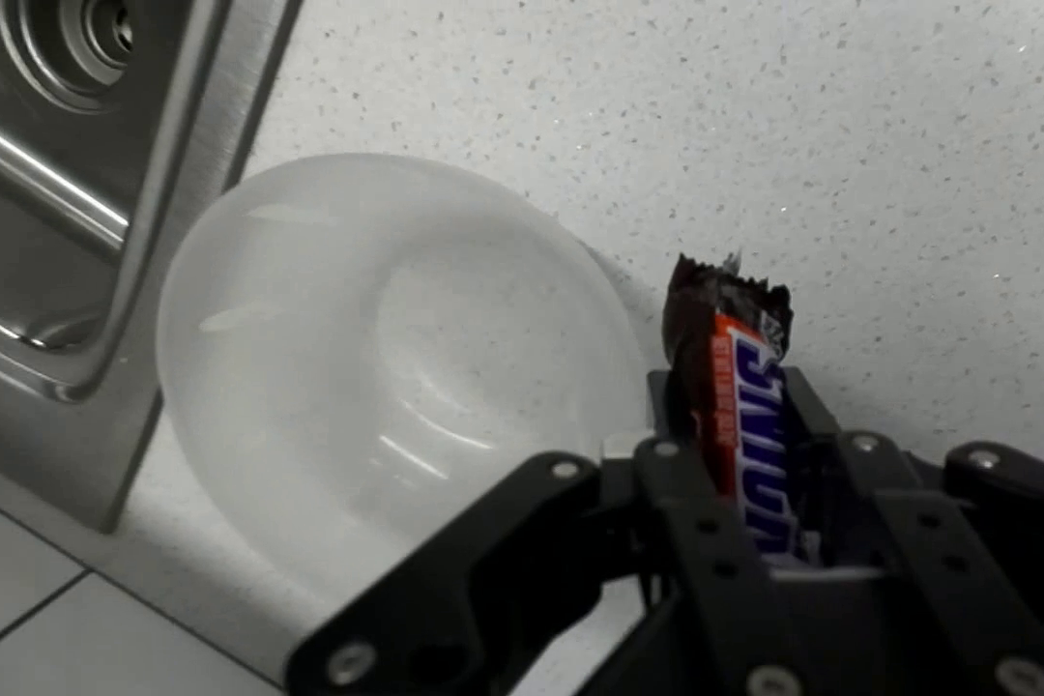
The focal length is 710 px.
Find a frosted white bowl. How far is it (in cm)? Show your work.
Pixel: (263, 388)
Edges: (183, 460), (566, 231)
Span in the image = √((566 - 183)² + (460 - 231)²) = 446 px
Actual span ≈ 19.8 cm
Depth = focal length × actual span / span in the image = 710 × 19.8 / 446 = 31.5 cm
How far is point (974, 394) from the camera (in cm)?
30.1
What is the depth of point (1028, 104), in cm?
26.2
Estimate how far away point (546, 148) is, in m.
0.307
